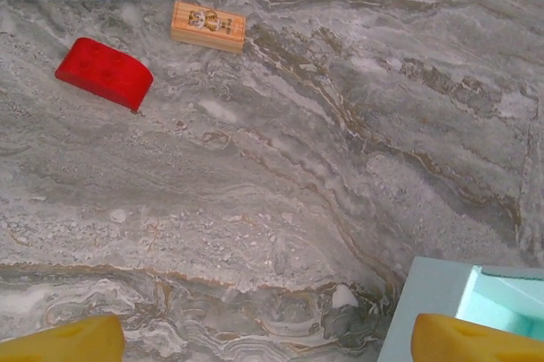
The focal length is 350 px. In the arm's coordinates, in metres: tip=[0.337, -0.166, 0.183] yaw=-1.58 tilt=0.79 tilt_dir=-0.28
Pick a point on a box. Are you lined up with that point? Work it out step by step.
Box: pixel (423, 294)
Where the gripper would land if lowered vertically: (206, 322)
Error right in the picture ≈ 0.119 m
Error up in the picture ≈ 0.016 m
Picture right, in the arm's axes = (cos(yaw), sin(yaw)) = (cos(-1.58), sin(-1.58)) = (-0.009, -1.000)
Picture up, in the arm's axes = (-sin(yaw), cos(yaw)) = (1.000, -0.009)
Move = error right × picture right + error up × picture up = 0.119 × (-0.009, -1.000) + 0.016 × (1.000, -0.009) = (0.015, -0.119) m
Goal = tip + move = (0.337, -0.166) + (0.015, -0.119) = (0.352, -0.285) m
Length of the move = √(0.015² + (-0.119)²) = 0.120 m
Lined up (within 0.02 m)? 0.120 ≥ 0.02, so no
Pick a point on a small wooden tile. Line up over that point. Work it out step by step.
Small wooden tile: pixel (208, 26)
Where the gripper would land if lowered vertically: (206, 322)
Error right in the picture ≈ -0.011 m
Error up in the picture ≈ 0.233 m
Picture right, in the arm's axes = (cos(yaw), sin(yaw)) = (cos(-1.58), sin(-1.58)) = (-0.009, -1.000)
Picture up, in the arm's axes = (-sin(yaw), cos(yaw)) = (1.000, -0.009)
Move = error right × picture right + error up × picture up = -0.011 × (-0.009, -1.000) + 0.233 × (1.000, -0.009) = (0.233, 0.009) m
Goal = tip + move = (0.337, -0.166) + (0.233, 0.009) = (0.570, -0.157) m
Length of the move = √(0.233² + 0.009²) = 0.233 m
Already lined up (within 0.02 m)? 0.233 ≥ 0.02, so no
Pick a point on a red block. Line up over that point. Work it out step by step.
Red block: pixel (103, 71)
Where the gripper would land if lowered vertically: (206, 322)
Error right in the picture ≈ -0.085 m
Error up in the picture ≈ 0.174 m
Picture right, in the arm's axes = (cos(yaw), sin(yaw)) = (cos(-1.58), sin(-1.58)) = (-0.009, -1.000)
Picture up, in the arm's axes = (-sin(yaw), cos(yaw)) = (1.000, -0.009)
Move = error right × picture right + error up × picture up = -0.085 × (-0.009, -1.000) + 0.174 × (1.000, -0.009) = (0.175, 0.083) m
Goal = tip + move = (0.337, -0.166) + (0.175, 0.083) = (0.512, -0.083) m
Length of the move = √(0.175² + 0.083²) = 0.194 m
Already lined up (within 0.02 m)? 0.194 ≥ 0.02, so no
